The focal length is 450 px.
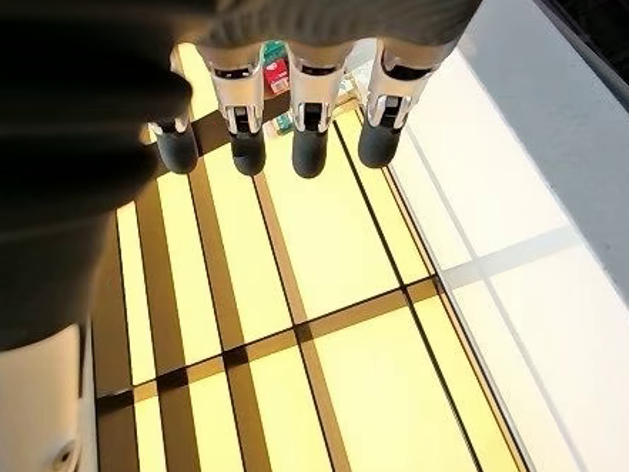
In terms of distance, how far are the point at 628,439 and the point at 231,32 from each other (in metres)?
0.20

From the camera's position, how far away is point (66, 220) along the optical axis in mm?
49

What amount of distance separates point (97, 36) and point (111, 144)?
0.039 feet

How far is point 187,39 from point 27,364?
48 mm

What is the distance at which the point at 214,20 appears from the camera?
0.07 m

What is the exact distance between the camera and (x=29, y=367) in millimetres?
54

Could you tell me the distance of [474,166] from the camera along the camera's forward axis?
0.24 meters

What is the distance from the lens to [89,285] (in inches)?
2.32

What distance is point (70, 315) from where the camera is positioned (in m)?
0.06

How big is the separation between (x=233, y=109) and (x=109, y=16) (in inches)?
4.09

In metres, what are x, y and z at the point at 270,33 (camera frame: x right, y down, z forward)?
(-0.009, -0.038, 0.089)

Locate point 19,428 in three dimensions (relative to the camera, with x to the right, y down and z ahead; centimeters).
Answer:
(-4.3, 2.8, 5.8)

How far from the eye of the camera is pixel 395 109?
148 mm

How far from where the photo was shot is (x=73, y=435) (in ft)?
0.23

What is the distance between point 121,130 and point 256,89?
3.68 inches

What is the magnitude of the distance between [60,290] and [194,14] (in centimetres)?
3.8

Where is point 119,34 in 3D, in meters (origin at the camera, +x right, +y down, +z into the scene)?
(-0.022, -0.022, 0.050)

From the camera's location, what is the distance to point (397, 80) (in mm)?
129
